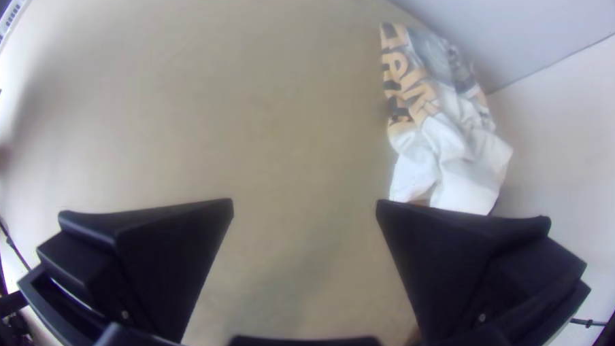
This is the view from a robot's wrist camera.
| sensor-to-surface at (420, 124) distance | 26 centimetres |
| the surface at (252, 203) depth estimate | 26 centimetres |
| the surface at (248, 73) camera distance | 26 centimetres |
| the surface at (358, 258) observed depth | 28 centimetres |
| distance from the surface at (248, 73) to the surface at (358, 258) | 27 centimetres |
